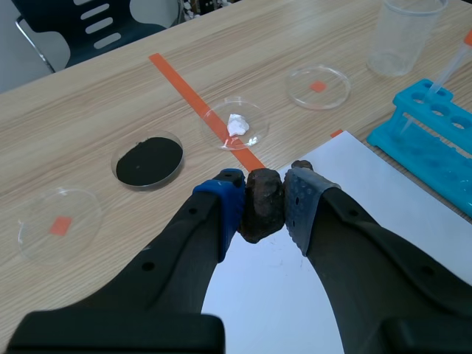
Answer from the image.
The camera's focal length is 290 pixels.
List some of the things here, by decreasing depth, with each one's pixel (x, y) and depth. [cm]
1. black chair: [73, 21], 95.3 cm
2. orange tape strip: [318, 86], 42.2 cm
3. clear petri dish: [318, 87], 42.1 cm
4. clear petri dish: [213, 125], 39.0 cm
5. white crumpled piece: [237, 125], 36.8 cm
6. clear plastic cup: [404, 27], 36.5 cm
7. clear petri dish: [144, 160], 36.0 cm
8. black powder: [153, 160], 35.8 cm
9. orange tape strip: [245, 157], 35.5 cm
10. blue test tube rack: [432, 139], 33.5 cm
11. clear petri dish: [57, 226], 31.7 cm
12. orange tape strip: [60, 226], 31.6 cm
13. white paper sheet: [268, 298], 26.1 cm

